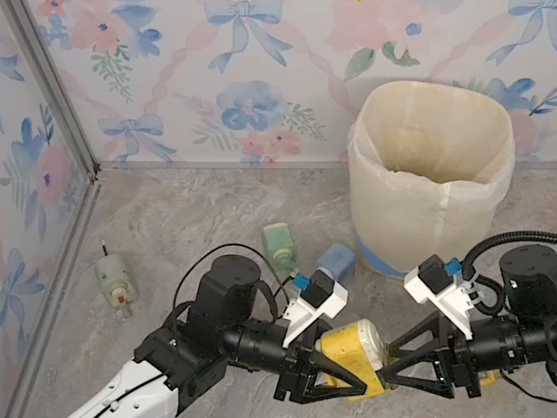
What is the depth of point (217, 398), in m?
0.893
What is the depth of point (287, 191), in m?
1.192
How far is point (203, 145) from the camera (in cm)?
122.2
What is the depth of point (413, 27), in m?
1.006
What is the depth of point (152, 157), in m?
1.249
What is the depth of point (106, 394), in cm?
51.2
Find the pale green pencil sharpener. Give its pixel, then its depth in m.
(117, 284), 0.943 m
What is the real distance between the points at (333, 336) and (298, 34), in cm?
63.3
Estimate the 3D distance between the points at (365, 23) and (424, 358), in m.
0.669
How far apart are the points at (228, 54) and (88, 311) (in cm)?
56.3
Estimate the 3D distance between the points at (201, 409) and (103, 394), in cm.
39.6
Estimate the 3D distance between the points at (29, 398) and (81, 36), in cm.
66.5
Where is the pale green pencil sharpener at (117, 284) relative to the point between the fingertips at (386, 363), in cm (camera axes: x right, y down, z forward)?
-43.5, -5.6, 31.2
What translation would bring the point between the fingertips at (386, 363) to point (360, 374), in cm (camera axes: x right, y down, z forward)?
-3.2, 0.9, -1.6
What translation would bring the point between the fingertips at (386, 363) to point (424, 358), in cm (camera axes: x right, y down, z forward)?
3.4, -2.0, -5.5
